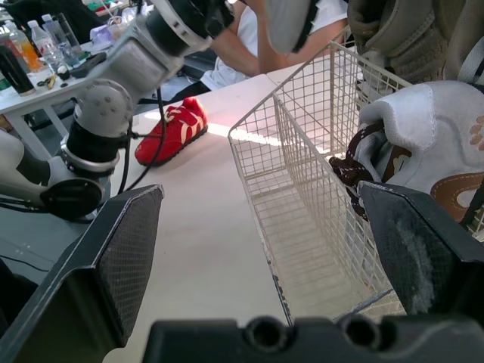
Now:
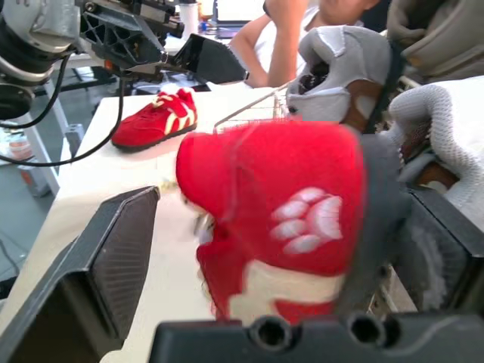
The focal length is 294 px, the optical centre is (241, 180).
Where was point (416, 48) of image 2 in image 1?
[374, 40]
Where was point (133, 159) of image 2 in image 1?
[159, 173]
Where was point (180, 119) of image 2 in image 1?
[191, 126]
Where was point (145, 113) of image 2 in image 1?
[160, 129]
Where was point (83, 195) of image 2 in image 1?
hidden
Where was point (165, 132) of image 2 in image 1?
[182, 142]
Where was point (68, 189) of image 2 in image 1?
hidden
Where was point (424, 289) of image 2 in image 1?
on the gripper
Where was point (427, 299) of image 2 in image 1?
on the gripper
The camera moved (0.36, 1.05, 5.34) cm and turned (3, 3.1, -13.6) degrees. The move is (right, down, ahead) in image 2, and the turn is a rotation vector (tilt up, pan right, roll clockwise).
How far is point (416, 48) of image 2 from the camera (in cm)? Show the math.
Same point in image 1: (374, 40)
Lens distortion: small
Corrected for the turn = (374, 40) rotated by (-3, -3.1, 13.6) degrees = (379, 93)
Shift in y = 93 - 48 = 45 px
Pixels from centre = 93 - 180 = -87 px
Depth = (focal length × move down - pixels from centre × move ahead) / shift = (294 × 1.05 - (-87) × 5.34) / 45 = (308.7 - (-464.58)) / 45 = 773.28 / 45 = 17.2 cm
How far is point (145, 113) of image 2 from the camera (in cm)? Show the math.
Same point in image 1: (160, 129)
Lens distortion: small
Corrected for the turn = (160, 129) rotated by (-3, -3.1, 13.6) degrees = (156, 124)
Shift in x = 156 - 145 = 11 px
Pixels from centre = 156 - 241 = -85 px
Depth = (focal length × move right - pixels from centre × move ahead) / shift = (294 × 0.36 - (-85) × 5.34) / 11 = (105.84 - (-453.9)) / 11 = 559.74 / 11 = 50.9 cm
